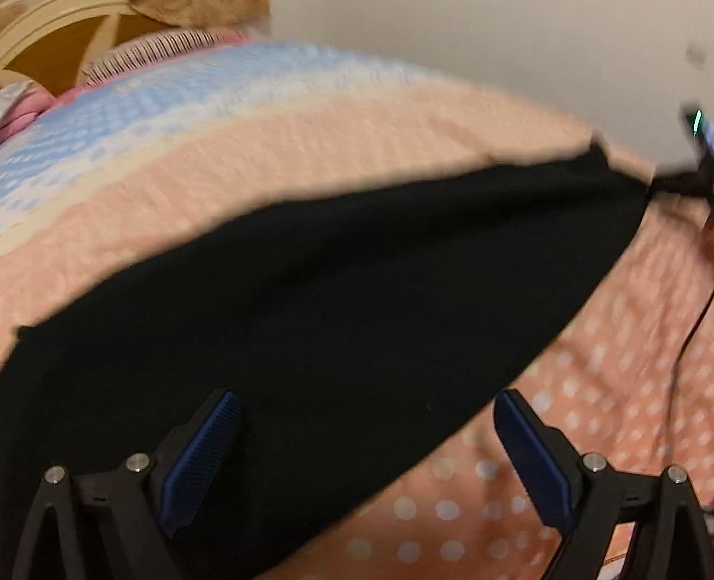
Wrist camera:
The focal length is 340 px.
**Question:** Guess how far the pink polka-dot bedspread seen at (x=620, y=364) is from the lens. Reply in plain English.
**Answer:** Its depth is about 14.8 cm.

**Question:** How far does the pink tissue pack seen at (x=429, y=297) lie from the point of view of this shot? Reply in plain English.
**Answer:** I don't see a pink tissue pack.

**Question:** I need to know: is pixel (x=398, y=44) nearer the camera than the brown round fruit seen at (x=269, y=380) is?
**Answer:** I'd need a view that shows the brown round fruit, and this one doesn't.

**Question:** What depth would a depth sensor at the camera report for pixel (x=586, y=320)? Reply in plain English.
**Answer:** 16.8 cm.

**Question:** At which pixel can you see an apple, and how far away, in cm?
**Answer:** No apple in view, so I can't say.

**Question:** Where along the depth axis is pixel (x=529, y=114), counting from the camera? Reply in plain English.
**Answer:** Approximately 44.0 cm.

